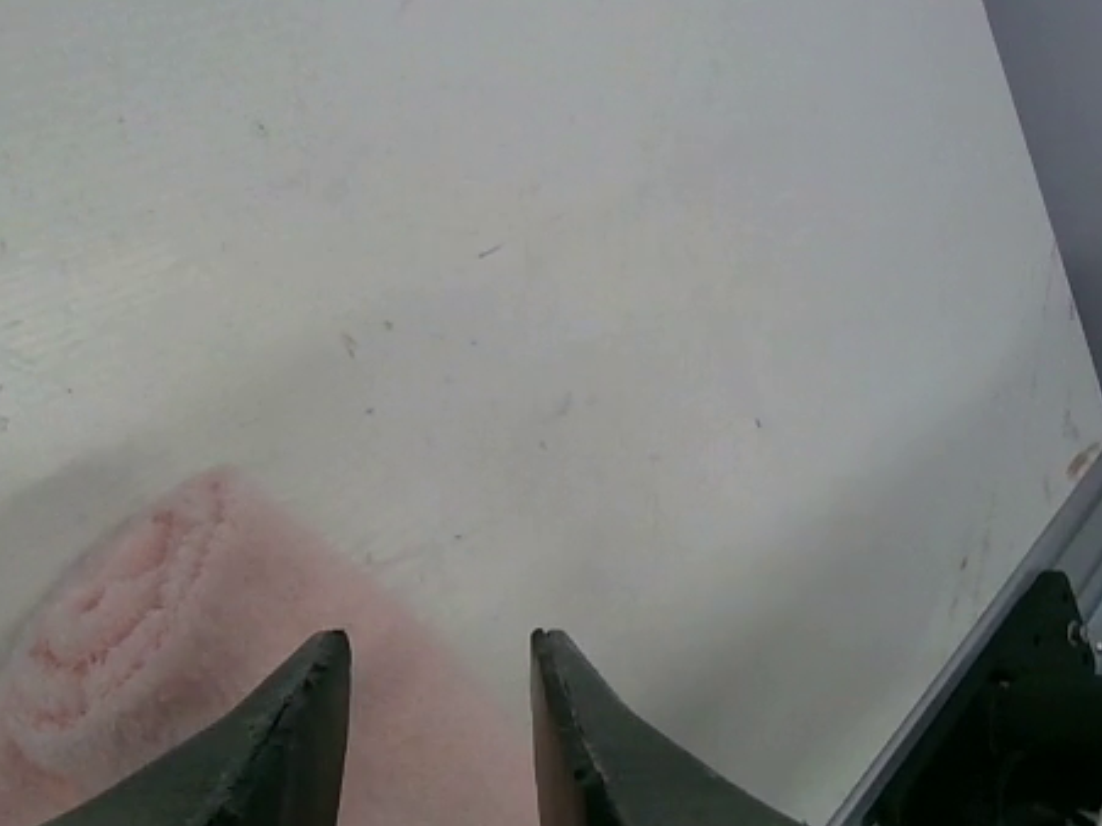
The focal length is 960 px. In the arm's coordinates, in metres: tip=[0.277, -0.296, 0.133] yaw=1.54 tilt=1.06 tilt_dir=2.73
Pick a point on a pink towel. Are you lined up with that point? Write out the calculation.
Pink towel: pixel (172, 621)
Going straight down, the gripper lands at: (222, 616)
Gap right in the image ~ -0.012 m
Gap up in the image ~ -0.001 m
Image right, in the arm's axes = (cos(yaw), sin(yaw)) = (cos(1.54), sin(1.54)) = (0.031, 1.000)
Image up, in the arm's axes = (-sin(yaw), cos(yaw)) = (-1.000, 0.031)
Move = gap right * image right + gap up * image up = -0.012 * (0.031, 1.000) + (-0.001) * (-1.000, 0.031) = (0.001, -0.012) m
New position = tip + move = (0.277, -0.296) + (0.001, -0.012) = (0.278, -0.308) m
Distance to move = sqrt(0.001**2 + (-0.012)**2) = 0.012 m
Lined up (within 0.02 m)? 0.012 < 0.02, so yes
